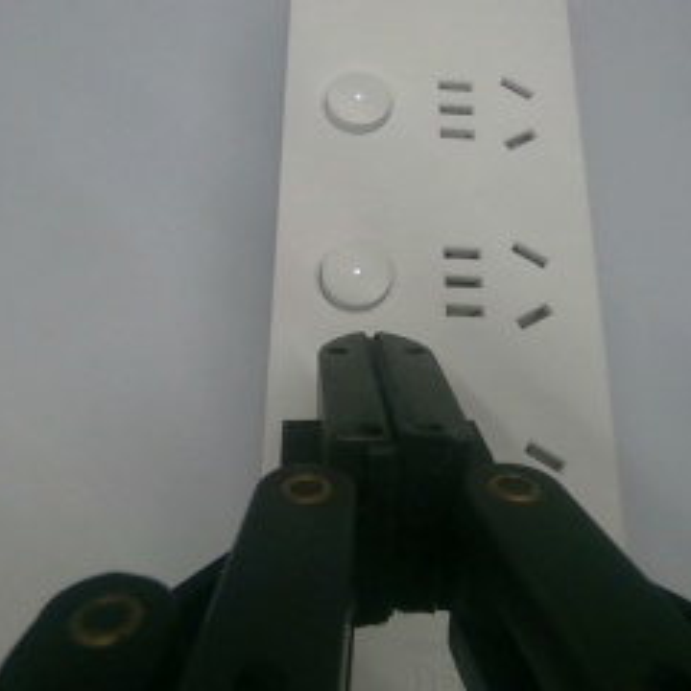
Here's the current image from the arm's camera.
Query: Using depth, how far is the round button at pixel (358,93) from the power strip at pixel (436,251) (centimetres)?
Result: Roughly 4 centimetres in a straight line.
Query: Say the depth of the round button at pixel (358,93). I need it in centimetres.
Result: 15 centimetres from the camera.
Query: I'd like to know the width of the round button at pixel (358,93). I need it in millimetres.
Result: I'd estimate 15 millimetres.
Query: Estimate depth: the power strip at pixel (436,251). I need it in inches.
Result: 5 inches.
